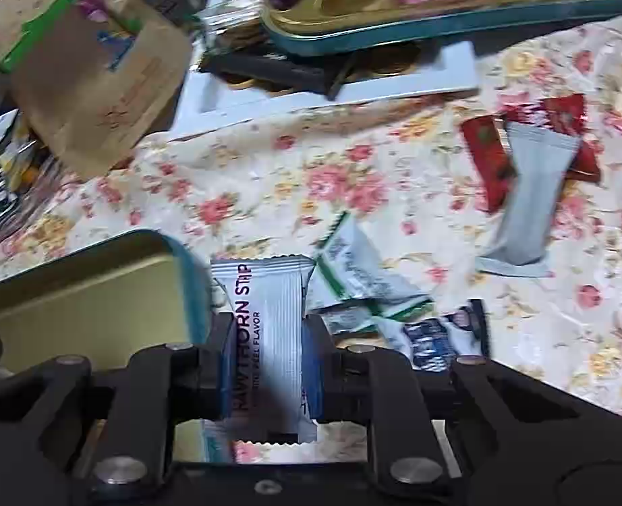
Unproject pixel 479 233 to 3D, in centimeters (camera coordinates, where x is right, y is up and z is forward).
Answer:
(10.1, 1.0, 28.9)

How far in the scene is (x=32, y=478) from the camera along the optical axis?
0.167 feet

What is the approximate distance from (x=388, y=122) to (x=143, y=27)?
0.778 feet

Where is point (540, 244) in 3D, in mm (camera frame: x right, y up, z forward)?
(128, 2, 260)

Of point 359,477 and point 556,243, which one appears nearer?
point 359,477

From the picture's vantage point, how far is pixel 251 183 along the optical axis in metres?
0.360

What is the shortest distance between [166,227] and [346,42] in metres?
0.190

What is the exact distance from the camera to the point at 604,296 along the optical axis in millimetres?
246

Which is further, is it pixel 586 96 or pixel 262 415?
pixel 586 96

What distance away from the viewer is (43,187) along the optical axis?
40.3cm

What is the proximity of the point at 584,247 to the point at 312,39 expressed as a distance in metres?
0.223

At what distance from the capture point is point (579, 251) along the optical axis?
0.855 feet

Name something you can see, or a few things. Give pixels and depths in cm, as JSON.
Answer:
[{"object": "white hawthorn strip", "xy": [269, 340], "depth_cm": 13.6}]

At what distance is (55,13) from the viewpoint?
13.44 inches

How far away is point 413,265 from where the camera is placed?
29.5 centimetres

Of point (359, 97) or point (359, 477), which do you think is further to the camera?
point (359, 97)

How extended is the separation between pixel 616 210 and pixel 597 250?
2.8 centimetres

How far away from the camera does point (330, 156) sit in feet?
1.147
